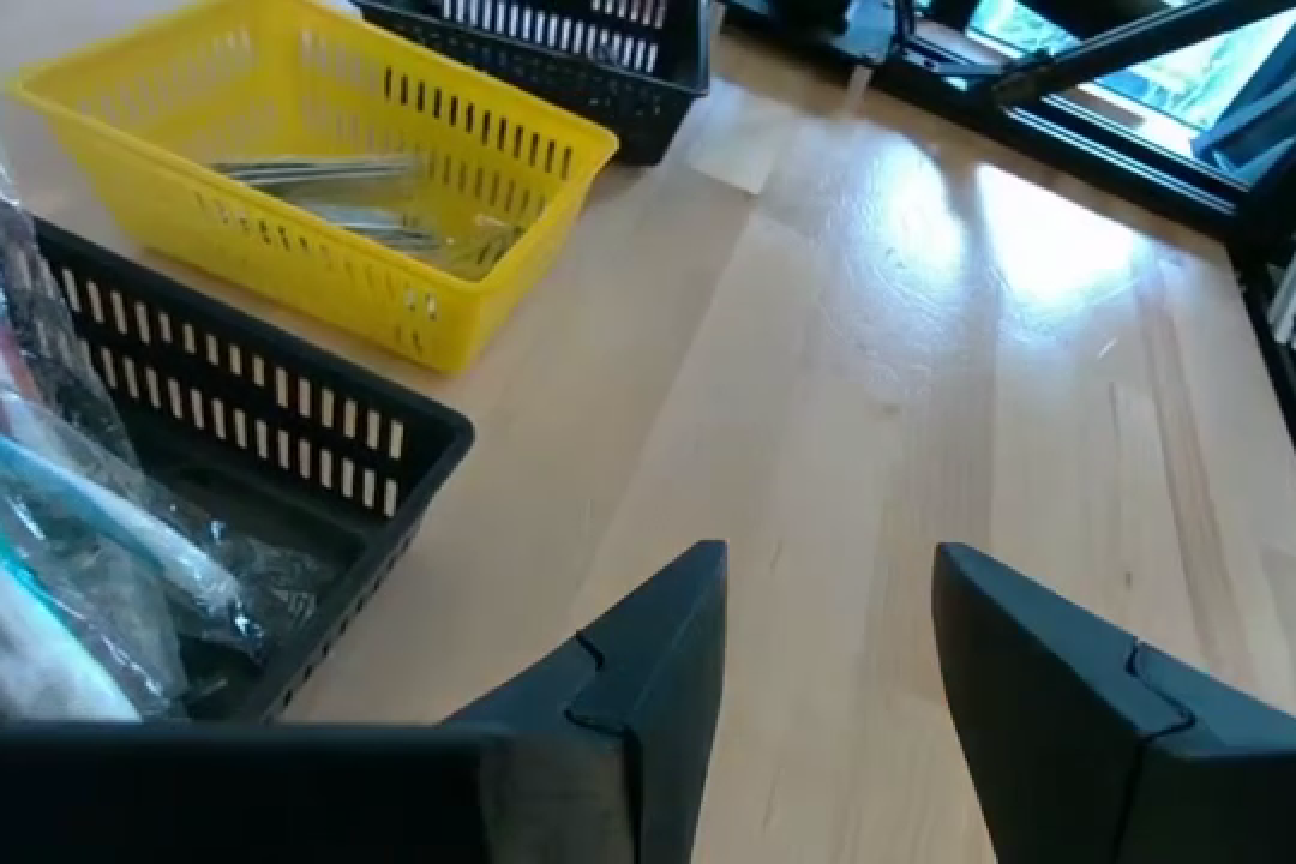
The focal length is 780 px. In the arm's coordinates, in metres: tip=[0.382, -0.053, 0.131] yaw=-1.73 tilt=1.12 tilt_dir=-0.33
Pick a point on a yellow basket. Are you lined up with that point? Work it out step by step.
Yellow basket: at (246, 80)
Spot straight below the gripper: (622, 841)
Gap right in the image ≈ -0.186 m
Gap up in the image ≈ 0.243 m
Image right, in the arm's axes = (cos(yaw), sin(yaw)) = (cos(-1.73), sin(-1.73)) = (-0.159, -0.987)
Image up, in the arm's axes = (-sin(yaw), cos(yaw)) = (0.987, -0.159)
Move = gap right * image right + gap up * image up = -0.186 * (-0.159, -0.987) + 0.243 * (0.987, -0.159) = (0.269, 0.145) m
Goal = tip + move = (0.382, -0.053) + (0.269, 0.145) = (0.651, 0.092) m
Length of the move = sqrt(0.269^2 + 0.145^2) = 0.306 m
Lined up (within 0.02 m)? 0.306 >= 0.02, so no
